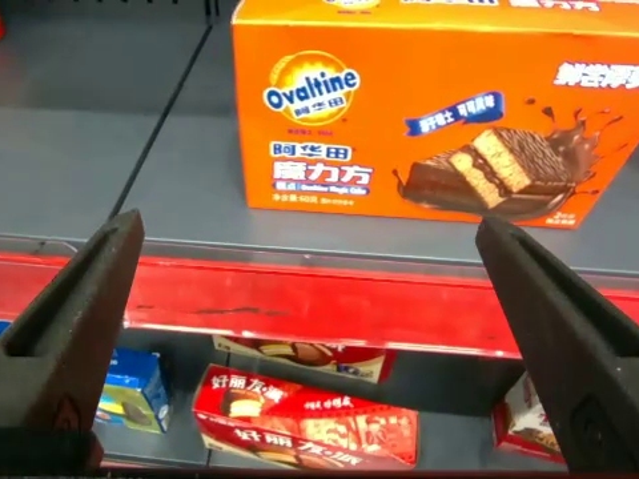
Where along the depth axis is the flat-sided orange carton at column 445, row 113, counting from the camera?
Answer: Approx. 0.193 m.
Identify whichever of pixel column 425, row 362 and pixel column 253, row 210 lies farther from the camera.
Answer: Pixel column 425, row 362.
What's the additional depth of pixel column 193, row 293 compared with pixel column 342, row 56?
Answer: Approx. 0.043 m.
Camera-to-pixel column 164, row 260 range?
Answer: Approx. 0.212 m.
